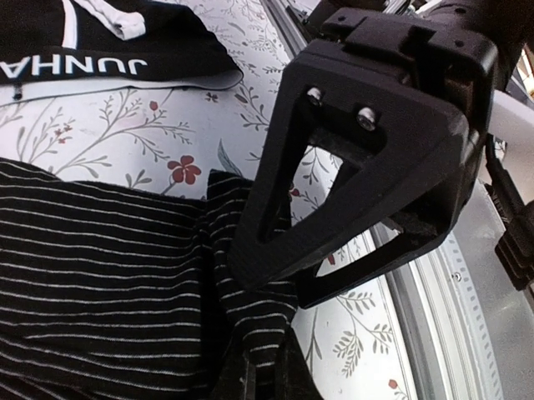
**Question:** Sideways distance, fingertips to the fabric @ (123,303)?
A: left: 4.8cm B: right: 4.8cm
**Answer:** A

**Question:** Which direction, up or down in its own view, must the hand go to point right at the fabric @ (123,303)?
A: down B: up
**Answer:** B

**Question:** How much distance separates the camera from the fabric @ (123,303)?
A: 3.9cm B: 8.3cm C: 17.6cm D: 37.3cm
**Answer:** B

